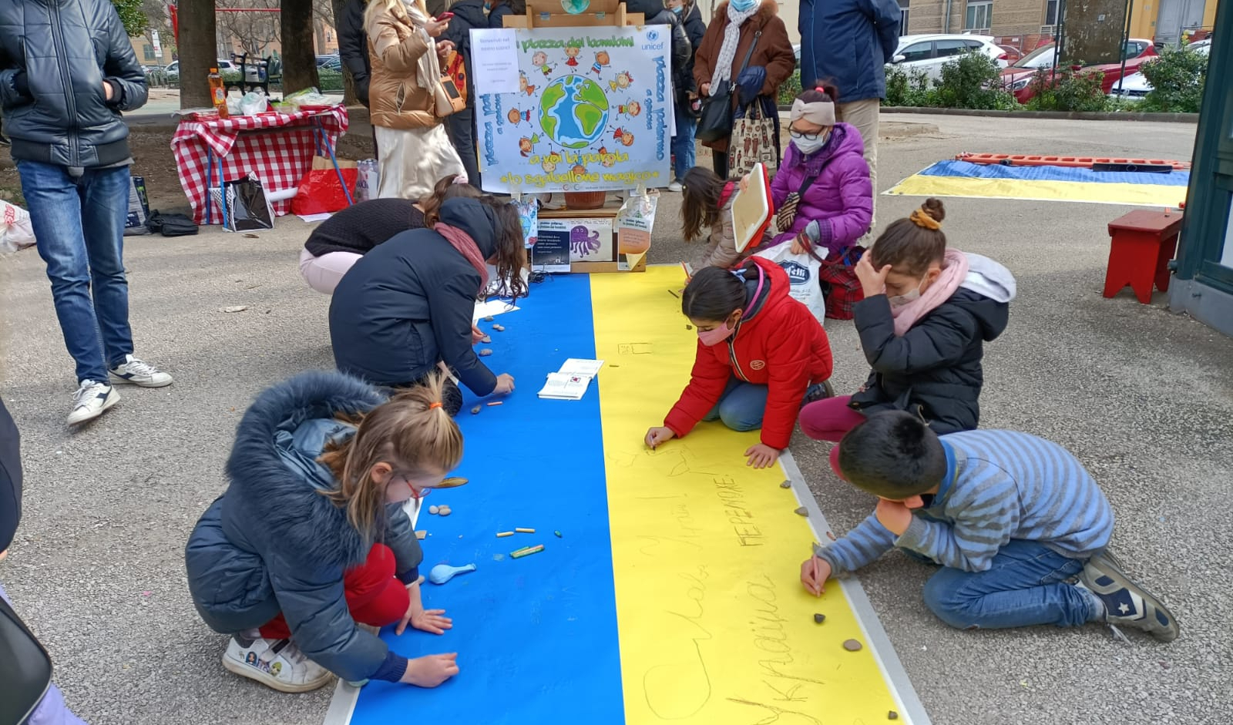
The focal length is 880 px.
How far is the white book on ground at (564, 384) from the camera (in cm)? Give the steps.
Edges: (538, 395), (590, 378)
True size: about 24.1 cm
Size in the image = sqrt((590 - 538)^2 + (395 - 378)^2) = 55 px
Depth = focal length * true size / size in the image = 880 * 24.1 / 55 = 385.6 cm
